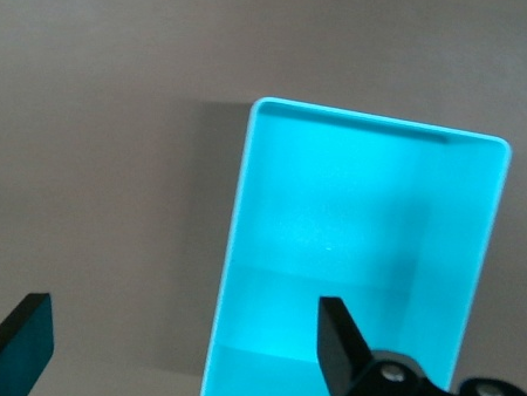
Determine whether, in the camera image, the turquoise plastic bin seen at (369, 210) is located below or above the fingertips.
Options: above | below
above
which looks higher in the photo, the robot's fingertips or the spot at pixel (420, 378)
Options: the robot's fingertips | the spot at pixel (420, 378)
the robot's fingertips
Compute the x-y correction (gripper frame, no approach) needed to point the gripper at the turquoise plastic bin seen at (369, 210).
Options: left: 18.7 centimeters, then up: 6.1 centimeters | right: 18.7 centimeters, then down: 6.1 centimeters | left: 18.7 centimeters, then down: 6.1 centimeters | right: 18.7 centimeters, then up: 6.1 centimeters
right: 18.7 centimeters, then down: 6.1 centimeters
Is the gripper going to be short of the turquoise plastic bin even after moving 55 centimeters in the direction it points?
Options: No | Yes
No
